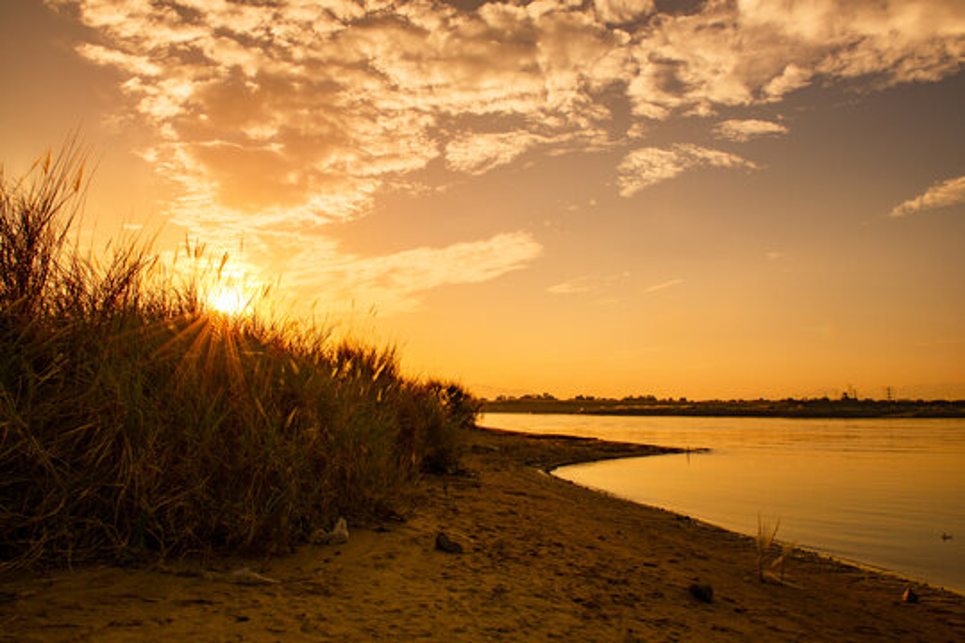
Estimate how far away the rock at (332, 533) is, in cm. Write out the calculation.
Edges: (310, 541), (347, 521)
Actual size ≈ 29.3 cm
Apparent size = sqrt((347 - 310)^2 + (541 - 521)^2) = 42 px
Focal length ≈ 570 px
Depth = focal length * actual size / apparent size = 570 * 29.3 / 42 = 397.6 cm
